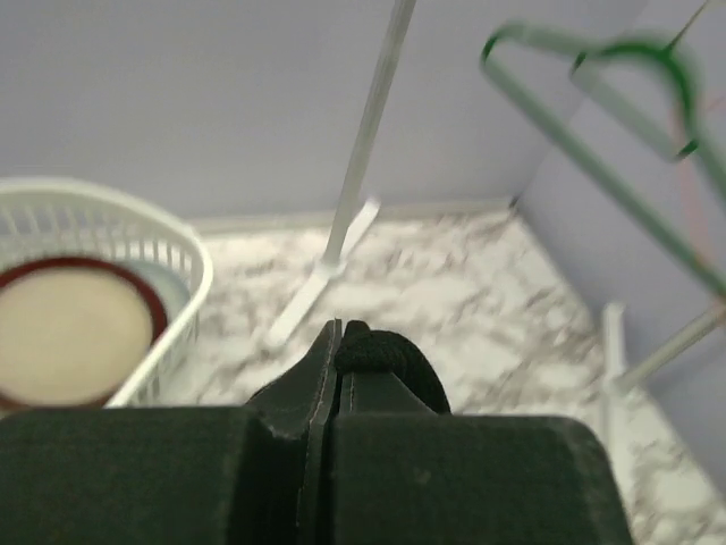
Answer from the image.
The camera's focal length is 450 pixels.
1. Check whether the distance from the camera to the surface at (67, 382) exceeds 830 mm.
No.
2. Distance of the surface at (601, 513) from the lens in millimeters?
29 mm.
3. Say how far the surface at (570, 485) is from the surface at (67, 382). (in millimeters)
558 mm.
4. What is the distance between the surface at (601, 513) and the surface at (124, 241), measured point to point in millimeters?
622 mm.
